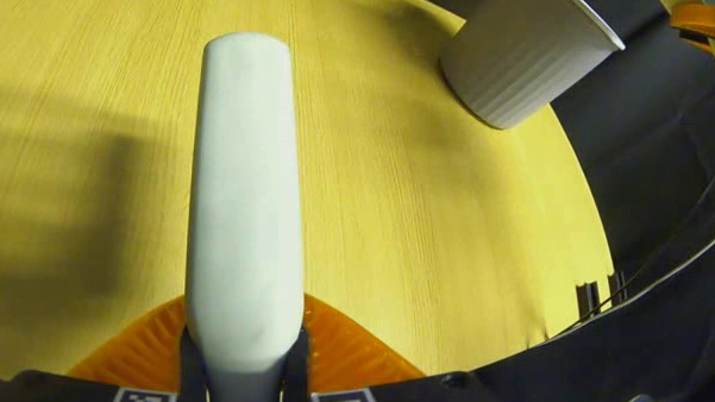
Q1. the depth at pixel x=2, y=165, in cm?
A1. ~17.5 centimeters.

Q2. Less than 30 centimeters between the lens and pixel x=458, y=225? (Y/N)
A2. N.

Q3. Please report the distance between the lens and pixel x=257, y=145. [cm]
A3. ~12.1 centimeters.

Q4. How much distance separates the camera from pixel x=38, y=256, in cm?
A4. ~17.6 centimeters.

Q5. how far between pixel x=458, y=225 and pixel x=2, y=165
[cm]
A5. ~42.0 centimeters.

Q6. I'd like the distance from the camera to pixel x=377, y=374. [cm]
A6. ~10.1 centimeters.

